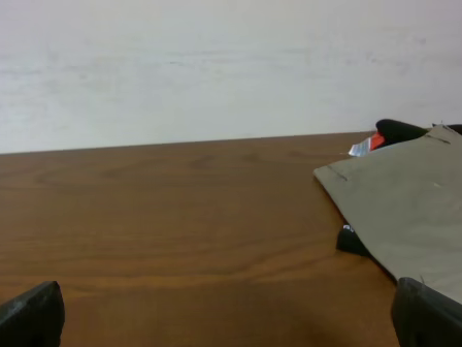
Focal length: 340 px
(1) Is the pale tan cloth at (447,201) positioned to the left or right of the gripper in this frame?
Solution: right
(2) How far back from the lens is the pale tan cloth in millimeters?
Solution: 377
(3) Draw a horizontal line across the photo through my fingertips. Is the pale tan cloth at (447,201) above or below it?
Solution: above
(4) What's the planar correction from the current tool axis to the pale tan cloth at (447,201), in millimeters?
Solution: right 250, down 103
